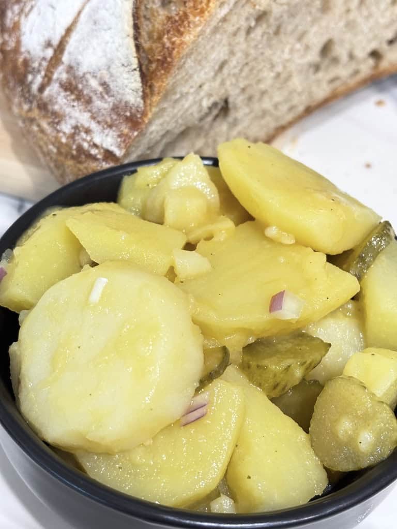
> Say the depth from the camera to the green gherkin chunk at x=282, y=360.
Estimated at 24.2 centimeters.
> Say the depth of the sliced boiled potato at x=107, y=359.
Estimated at 23.3 centimeters.
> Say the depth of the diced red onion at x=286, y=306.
Estimated at 24.6 centimeters.
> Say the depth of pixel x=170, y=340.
Estimated at 23.3 centimeters.
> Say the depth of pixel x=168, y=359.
Estimated at 23.1 centimeters.
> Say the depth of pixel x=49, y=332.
Estimated at 24.3 centimeters.
